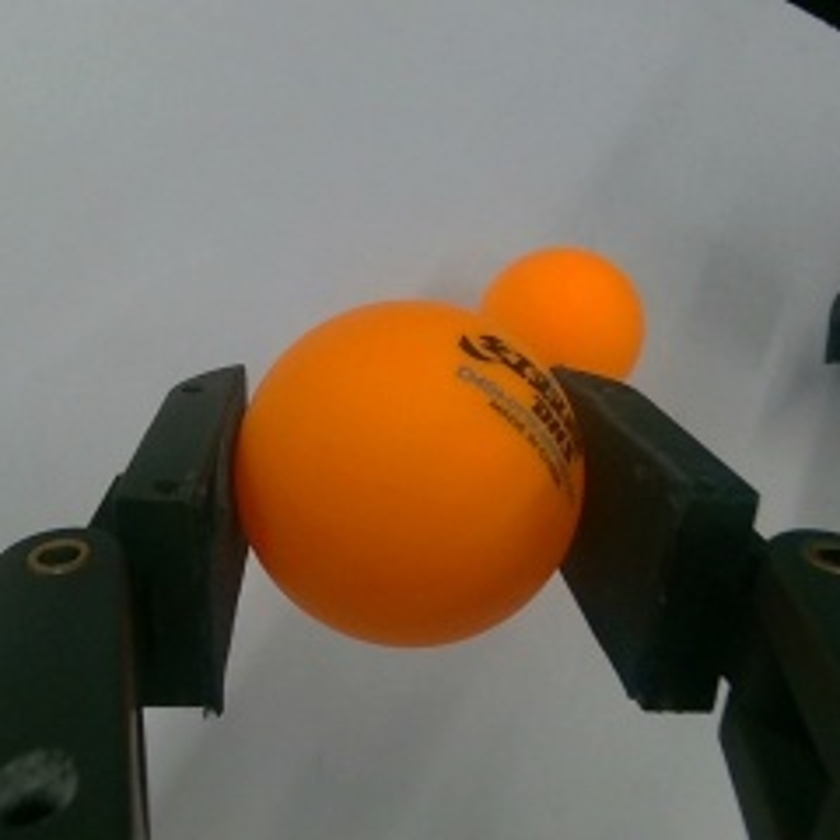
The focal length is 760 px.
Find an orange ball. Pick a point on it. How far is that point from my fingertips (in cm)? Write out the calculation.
Where the fingertips would meet: pixel (386, 433), depth ≈ 11.2 cm
Orange ball: pixel (400, 474), depth ≈ 8.0 cm
Forward = object depth − fingertip depth = 8.0 − 11.2 = -3.2 cm
Right of the fingertips ≈ -0.1 cm
Down from the fingertips ≈ 0.4 cm
Straight-line distance = √(forward² + right² + down²) = √((-3.2)² + (-0.1)² + 0.4²) = 3.2 cm
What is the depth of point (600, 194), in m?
0.25
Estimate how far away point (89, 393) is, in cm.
17.3
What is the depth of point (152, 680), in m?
0.08
